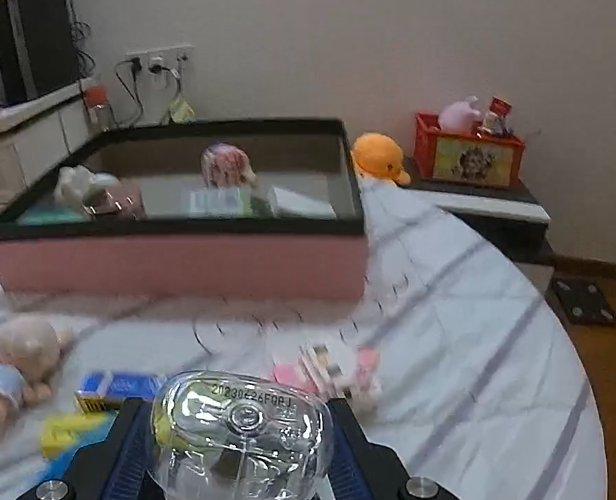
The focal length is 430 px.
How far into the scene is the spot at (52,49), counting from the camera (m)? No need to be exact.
1.08 m
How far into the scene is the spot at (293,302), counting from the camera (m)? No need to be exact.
0.27 m
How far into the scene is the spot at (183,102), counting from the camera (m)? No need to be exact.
1.32 m
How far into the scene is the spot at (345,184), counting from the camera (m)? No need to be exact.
0.35 m
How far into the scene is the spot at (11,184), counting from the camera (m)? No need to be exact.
0.97 m
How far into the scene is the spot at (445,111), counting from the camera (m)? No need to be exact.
1.22 m
